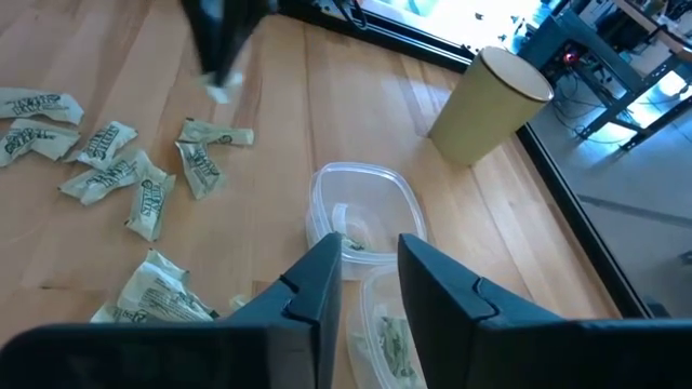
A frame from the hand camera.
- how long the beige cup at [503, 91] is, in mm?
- about 140 millimeters
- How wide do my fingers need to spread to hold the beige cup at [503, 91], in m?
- about 0.081 meters
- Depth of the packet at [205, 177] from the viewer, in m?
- about 0.280 meters
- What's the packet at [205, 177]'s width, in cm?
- about 2.2 centimeters
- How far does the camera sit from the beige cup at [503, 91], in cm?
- about 36.3 centimeters
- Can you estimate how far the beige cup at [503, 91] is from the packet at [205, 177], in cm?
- about 30.1 centimeters
